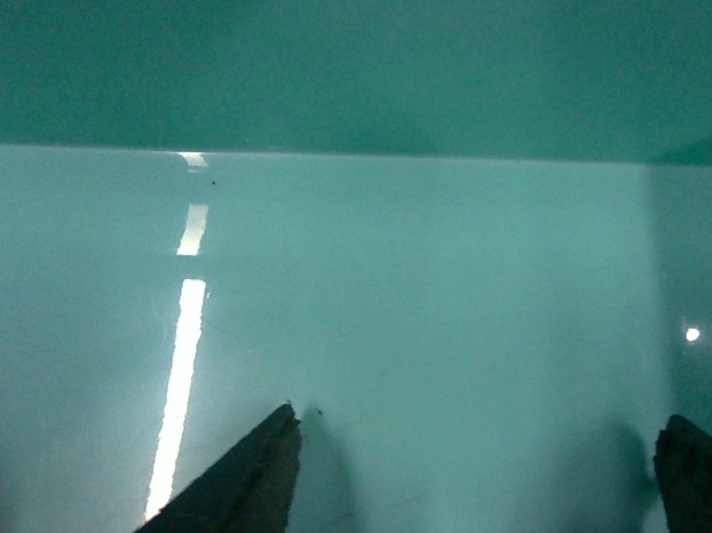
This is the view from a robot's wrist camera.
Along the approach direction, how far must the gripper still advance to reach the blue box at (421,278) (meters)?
About 0.024m, forward only.
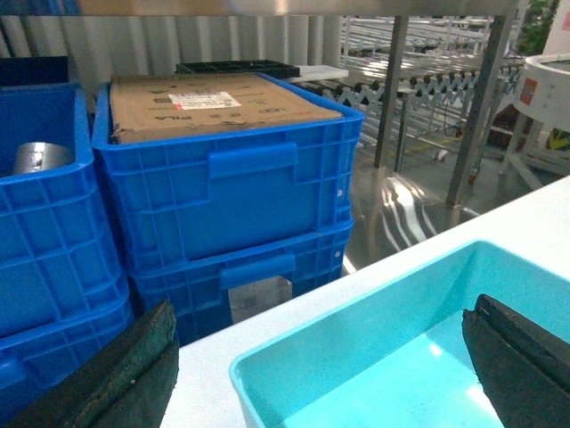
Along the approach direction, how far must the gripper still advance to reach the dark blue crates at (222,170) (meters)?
About 0.294m, forward only.
